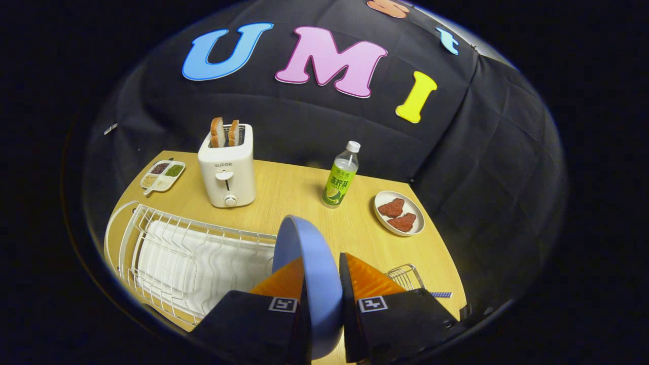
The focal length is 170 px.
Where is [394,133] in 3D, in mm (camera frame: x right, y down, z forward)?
(282, -275, 640)

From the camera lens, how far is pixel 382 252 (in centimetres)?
37.3

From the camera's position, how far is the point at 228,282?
0.686 feet

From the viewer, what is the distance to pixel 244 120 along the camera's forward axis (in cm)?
44.7

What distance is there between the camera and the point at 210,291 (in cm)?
17.8

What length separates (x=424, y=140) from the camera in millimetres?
716

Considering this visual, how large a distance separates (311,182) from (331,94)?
34.0 cm

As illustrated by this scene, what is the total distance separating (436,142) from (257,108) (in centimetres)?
87.9

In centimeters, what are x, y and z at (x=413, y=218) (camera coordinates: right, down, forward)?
(27.6, 10.8, 48.4)

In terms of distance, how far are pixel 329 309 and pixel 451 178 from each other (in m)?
0.944

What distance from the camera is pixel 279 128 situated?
50.4cm

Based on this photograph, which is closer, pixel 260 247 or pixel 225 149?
pixel 225 149

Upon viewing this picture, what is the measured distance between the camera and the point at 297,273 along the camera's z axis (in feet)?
0.332

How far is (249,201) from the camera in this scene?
14.08 inches

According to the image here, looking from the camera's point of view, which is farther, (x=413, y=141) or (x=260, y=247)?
(x=413, y=141)

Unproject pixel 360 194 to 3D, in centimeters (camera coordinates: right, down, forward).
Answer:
(10.3, 1.9, 53.8)

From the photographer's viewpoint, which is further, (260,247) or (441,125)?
(441,125)

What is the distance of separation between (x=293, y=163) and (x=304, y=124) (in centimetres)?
18.2

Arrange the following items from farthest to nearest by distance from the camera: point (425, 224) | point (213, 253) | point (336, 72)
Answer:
point (425, 224), point (336, 72), point (213, 253)

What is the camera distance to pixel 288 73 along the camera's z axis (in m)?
0.367

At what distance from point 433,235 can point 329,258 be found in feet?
1.712

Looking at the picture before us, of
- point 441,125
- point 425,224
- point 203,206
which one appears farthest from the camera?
point 441,125

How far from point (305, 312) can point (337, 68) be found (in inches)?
23.72
